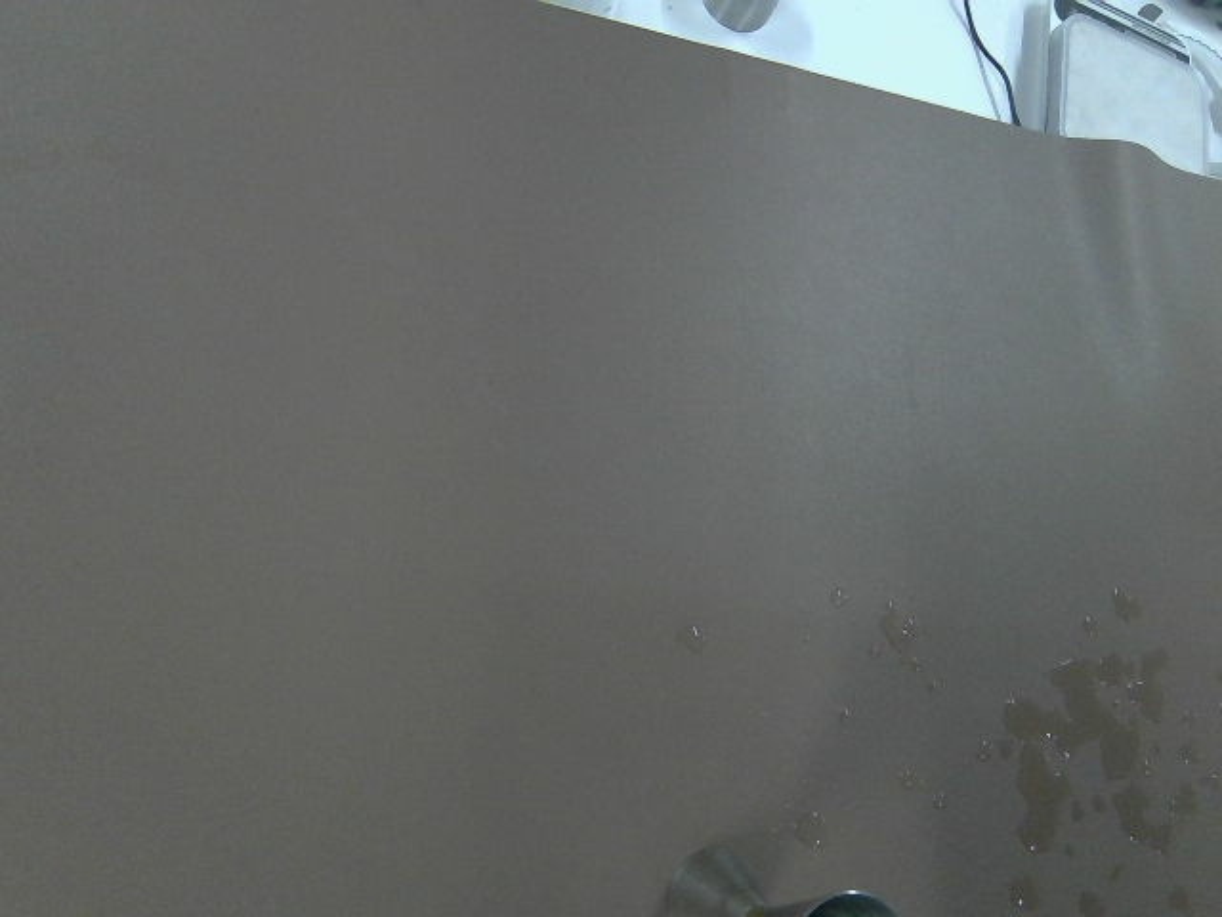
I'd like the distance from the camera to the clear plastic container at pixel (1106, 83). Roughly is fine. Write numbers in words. Seventy centimetres.
